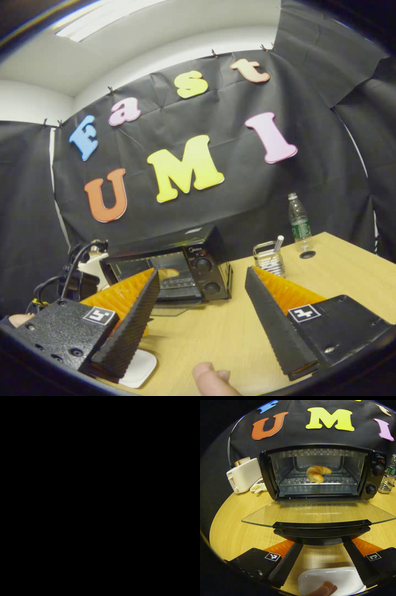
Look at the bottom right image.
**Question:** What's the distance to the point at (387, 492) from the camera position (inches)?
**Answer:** approximately 8.9 in

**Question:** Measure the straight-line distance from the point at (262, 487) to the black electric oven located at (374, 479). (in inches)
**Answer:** approximately 17.4 in

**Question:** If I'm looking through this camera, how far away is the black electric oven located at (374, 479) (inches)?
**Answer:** approximately 6.3 in

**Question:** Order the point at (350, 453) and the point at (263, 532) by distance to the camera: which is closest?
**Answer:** the point at (350, 453)

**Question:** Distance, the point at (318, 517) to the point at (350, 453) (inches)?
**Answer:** approximately 7.9 in

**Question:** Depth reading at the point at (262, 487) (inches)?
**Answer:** approximately 15.6 in

